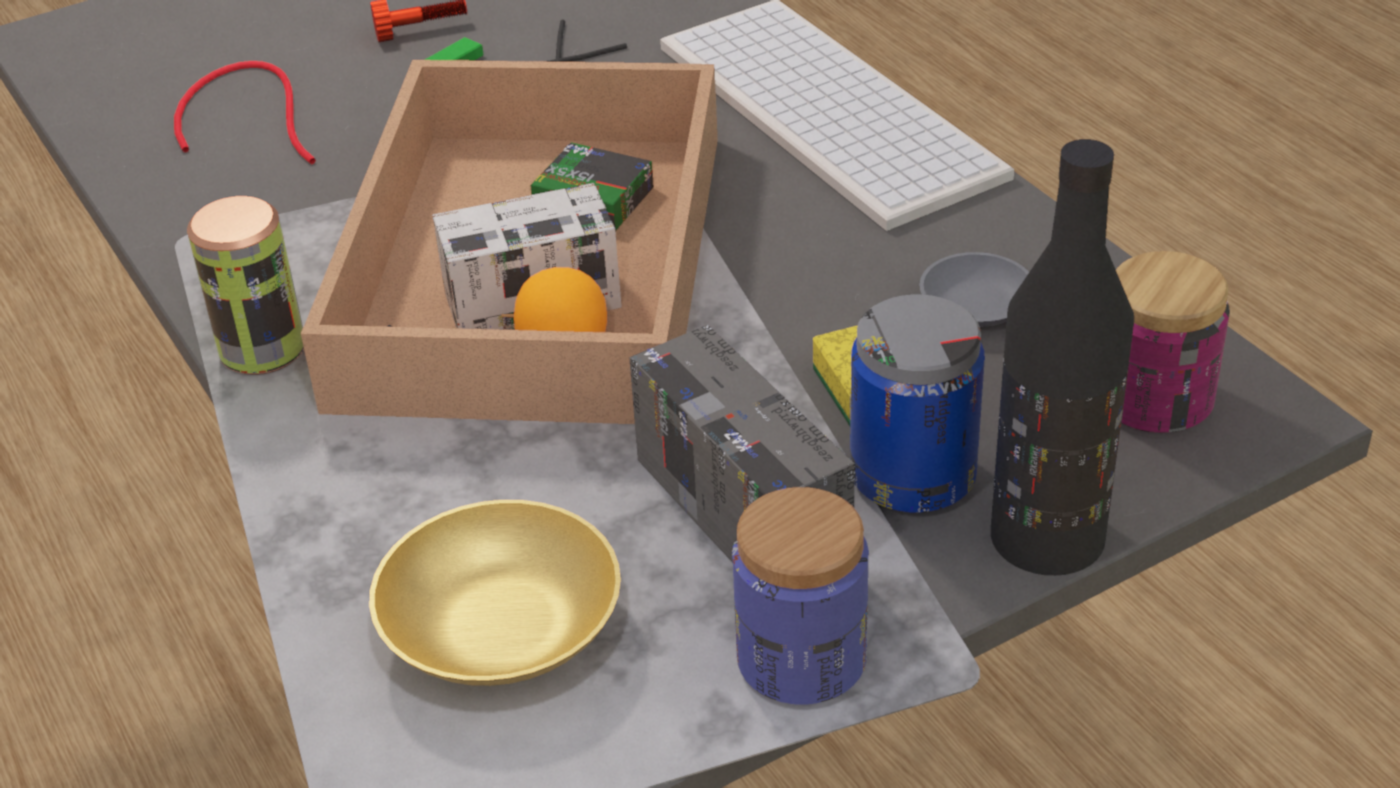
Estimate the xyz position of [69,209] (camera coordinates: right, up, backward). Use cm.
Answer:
(-106.8, 31.2, -327.0)

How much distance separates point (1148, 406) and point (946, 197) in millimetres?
311

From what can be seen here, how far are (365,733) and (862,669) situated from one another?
0.307m

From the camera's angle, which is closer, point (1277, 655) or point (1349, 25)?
point (1277, 655)

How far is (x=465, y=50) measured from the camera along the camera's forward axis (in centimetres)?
179.0

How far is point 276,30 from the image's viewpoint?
6.107 ft

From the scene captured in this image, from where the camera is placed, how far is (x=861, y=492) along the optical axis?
4.317ft

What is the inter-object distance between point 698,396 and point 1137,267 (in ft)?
1.068

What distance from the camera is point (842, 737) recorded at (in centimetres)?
232.3

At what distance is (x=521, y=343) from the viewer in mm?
1352

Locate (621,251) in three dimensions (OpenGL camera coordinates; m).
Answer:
(-0.063, 0.114, -1.550)

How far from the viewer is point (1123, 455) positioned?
1346 mm

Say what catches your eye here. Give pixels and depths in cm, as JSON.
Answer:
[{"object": "can", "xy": [247, 284], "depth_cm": 139.4}, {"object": "keyboard", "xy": [839, 114], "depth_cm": 167.2}]

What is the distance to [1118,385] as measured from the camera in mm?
1172

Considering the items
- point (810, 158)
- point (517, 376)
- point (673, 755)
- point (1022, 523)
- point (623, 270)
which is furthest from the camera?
point (810, 158)

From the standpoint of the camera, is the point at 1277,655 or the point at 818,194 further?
the point at 1277,655

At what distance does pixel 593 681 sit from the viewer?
1.203 metres

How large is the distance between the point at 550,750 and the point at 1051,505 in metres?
0.349
